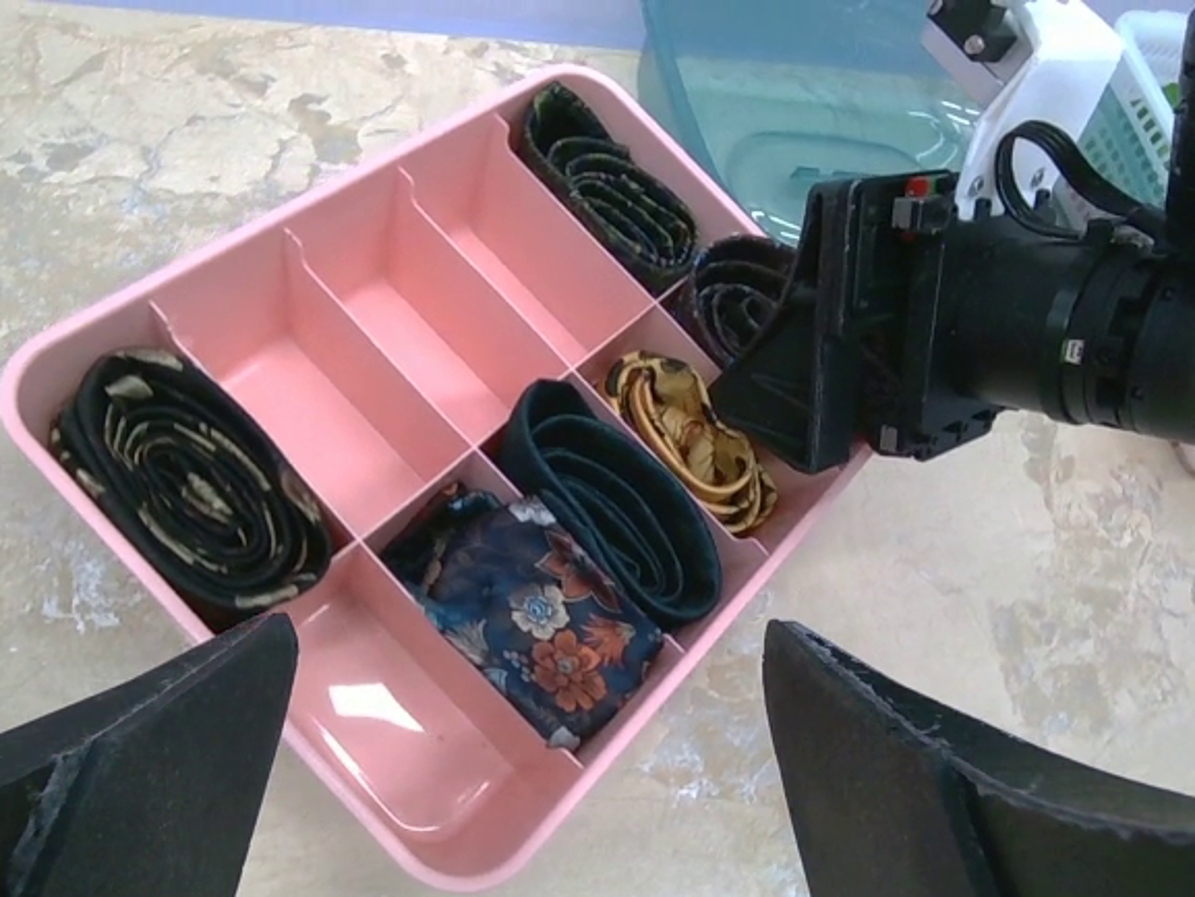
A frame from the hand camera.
Operator: Would you mind estimating how wide the patterned fabric at (504, 581) is in centimetres? Digits only.
Robot: 5.8
Operator: closest to cam between the patterned fabric at (504, 581) and the pink tray at (388, 309)?
Robot: patterned fabric
Operator: Give me the direct distance from the pink tray at (388, 309) to the patterned fabric at (504, 581). (in centimetres) Digits only.
Robot: 17.2
Operator: From the image, estimate how long the patterned fabric at (504, 581) really is. (in centimetres) Digits only.
Robot: 11.2
